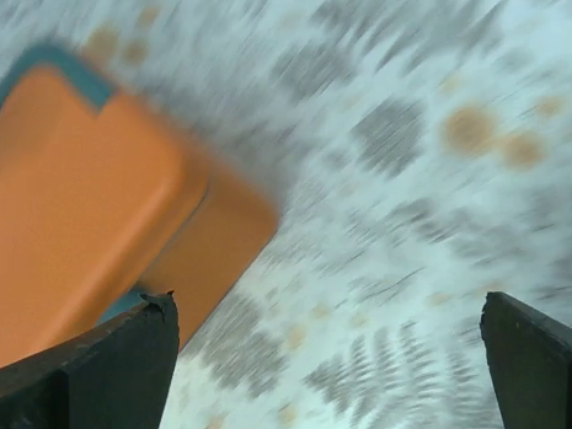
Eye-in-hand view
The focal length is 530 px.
The additional distance from the camera to point x=433, y=326, beyond point x=55, y=224, is 64 mm.
Along the camera's viewing axis, point x=80, y=65 is 334 mm out.
Measured in 3D, the distance from point x=306, y=146 to point x=80, y=65 is 176 mm.
A string stretched from point x=55, y=224 to point x=421, y=177 would measure 249 mm.
Seen from the camera, point x=188, y=384 lies at a depth of 429 mm.
